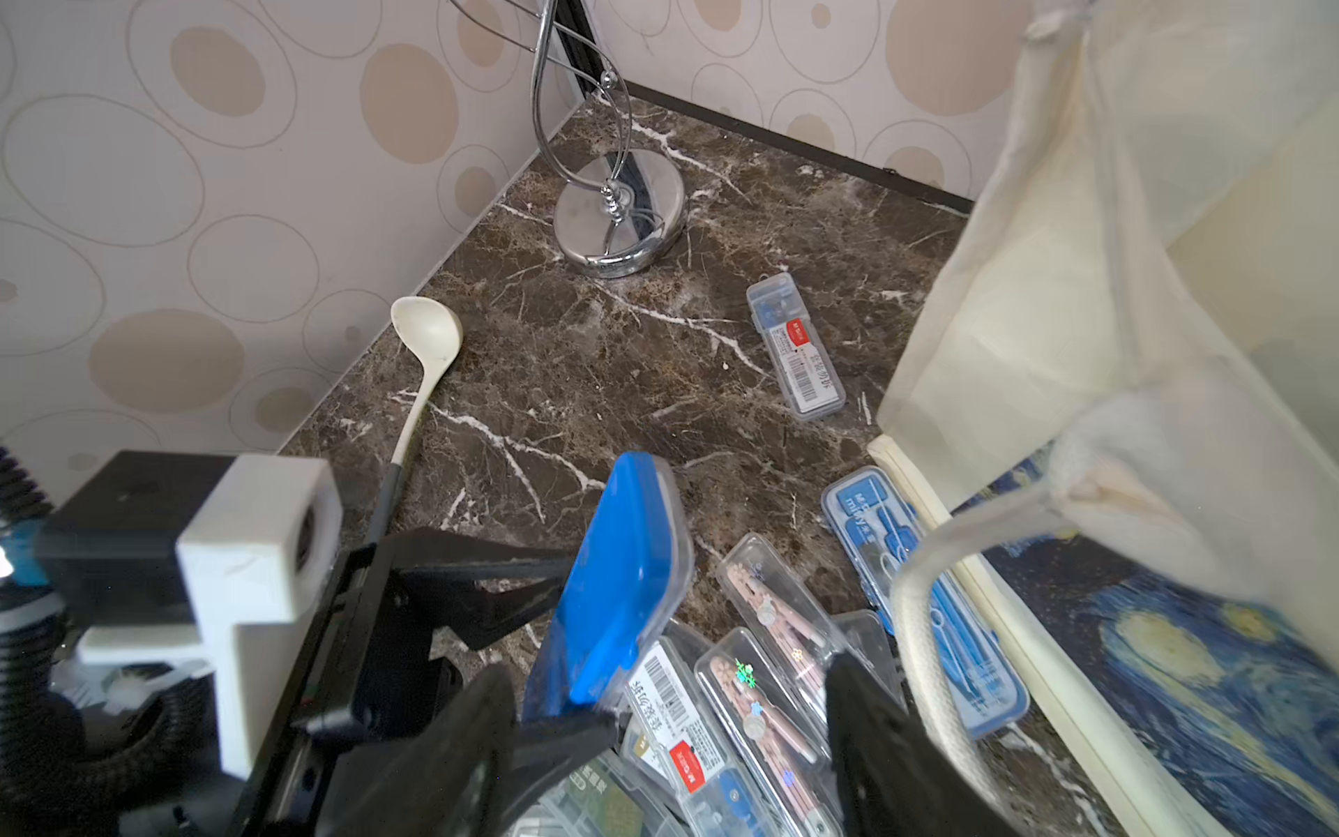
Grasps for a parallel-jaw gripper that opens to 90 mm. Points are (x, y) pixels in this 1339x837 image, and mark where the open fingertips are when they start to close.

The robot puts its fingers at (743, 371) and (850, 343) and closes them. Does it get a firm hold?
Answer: Yes

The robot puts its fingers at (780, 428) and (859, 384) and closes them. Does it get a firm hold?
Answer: No

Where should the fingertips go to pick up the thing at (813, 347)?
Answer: [[756, 363], [828, 335]]

